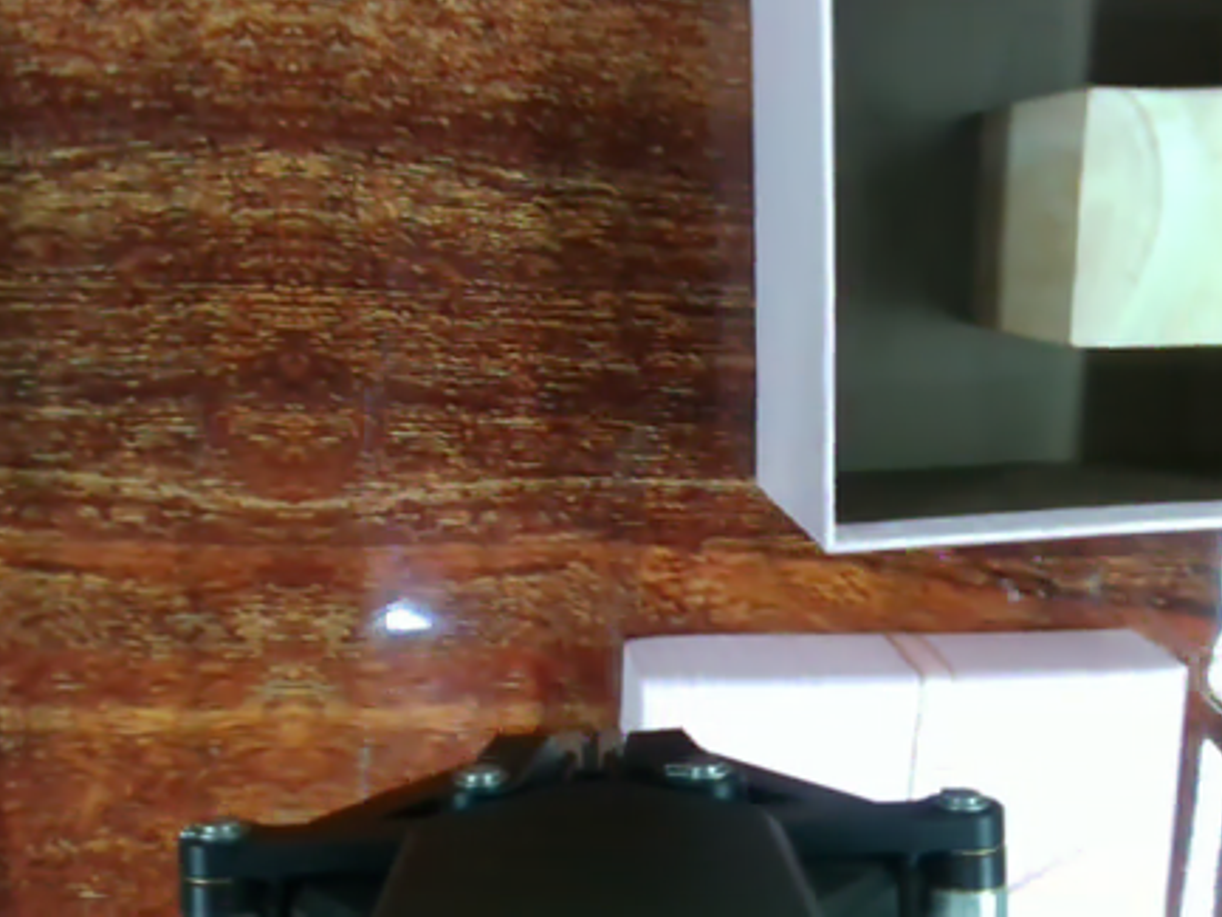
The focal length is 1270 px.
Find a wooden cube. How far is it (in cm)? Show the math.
Position in the image: (1150, 181)
Edges: (1154, 91), (1154, 345)
Apparent span = 345 − 91 = 254 px
True span ≈ 5.8 cm
Depth = focal length × true span ÷ apparent span = 1270 × 5.8 ÷ 254 = 29.0 cm
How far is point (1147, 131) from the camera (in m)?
0.292
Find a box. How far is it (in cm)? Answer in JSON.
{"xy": [958, 433], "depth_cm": 36.3}
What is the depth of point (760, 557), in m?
0.365
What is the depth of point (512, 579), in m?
0.359
